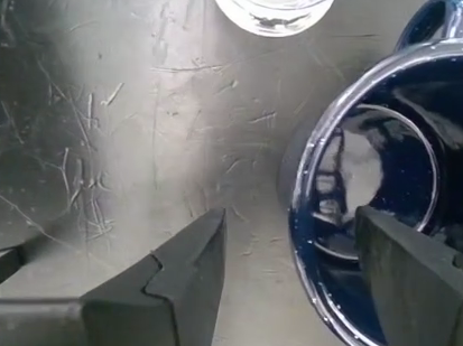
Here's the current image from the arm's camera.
1. To drop the navy mug at 462,141 out of the shot soonest, which way should the camera pan, left or right?
left
2. If x were measured leftward from the right edge, which of the navy mug at 462,141 and the image centre would have the higher x, the centre or the object?
the centre
3. With pixel rows counted downward from the top edge, which has the smaller row number, the handle at 452,11 or the navy mug at 462,141?
the handle
4. In a top-to-bottom list of what's in the photo, would the handle at 452,11 be placed after the navy mug at 462,141?
no
